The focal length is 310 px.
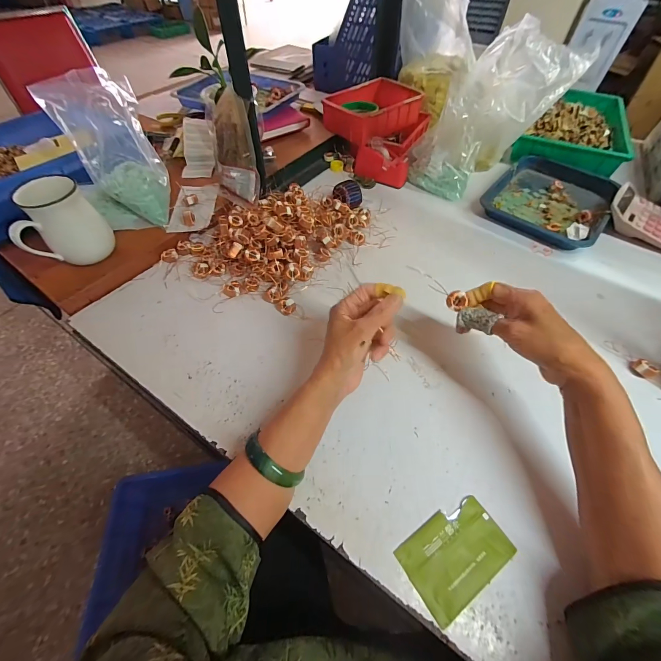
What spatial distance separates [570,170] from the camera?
73.0 cm

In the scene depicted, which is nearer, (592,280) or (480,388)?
(480,388)

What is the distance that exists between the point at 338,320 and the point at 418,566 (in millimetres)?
250

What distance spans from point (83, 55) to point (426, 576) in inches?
79.30

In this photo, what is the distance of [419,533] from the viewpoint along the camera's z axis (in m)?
0.315

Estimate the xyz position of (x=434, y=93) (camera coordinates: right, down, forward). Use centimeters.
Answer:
(28.1, -63.8, 84.2)

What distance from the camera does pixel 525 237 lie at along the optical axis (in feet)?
1.983

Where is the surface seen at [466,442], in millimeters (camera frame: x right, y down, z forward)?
(162, 134, 372)

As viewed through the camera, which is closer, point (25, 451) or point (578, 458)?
point (578, 458)

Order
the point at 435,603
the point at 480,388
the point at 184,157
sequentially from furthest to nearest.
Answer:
1. the point at 184,157
2. the point at 480,388
3. the point at 435,603

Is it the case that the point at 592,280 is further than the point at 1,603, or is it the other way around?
the point at 1,603

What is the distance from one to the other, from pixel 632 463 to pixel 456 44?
1.018m

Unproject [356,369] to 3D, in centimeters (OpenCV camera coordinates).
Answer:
(2.7, 4.1, 32.6)

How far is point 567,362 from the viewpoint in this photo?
28.1 centimetres

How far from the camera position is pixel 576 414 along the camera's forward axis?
0.953ft

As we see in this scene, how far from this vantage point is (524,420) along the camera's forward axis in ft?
1.274

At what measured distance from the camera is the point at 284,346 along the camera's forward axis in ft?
1.477

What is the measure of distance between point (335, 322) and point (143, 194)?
1.394 ft

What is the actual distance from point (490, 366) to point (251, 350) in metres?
0.335

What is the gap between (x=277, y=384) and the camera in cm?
41.6

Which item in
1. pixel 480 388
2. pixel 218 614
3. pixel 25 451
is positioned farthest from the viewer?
pixel 25 451

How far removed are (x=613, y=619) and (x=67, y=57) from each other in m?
2.134

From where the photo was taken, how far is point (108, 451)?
1085 mm
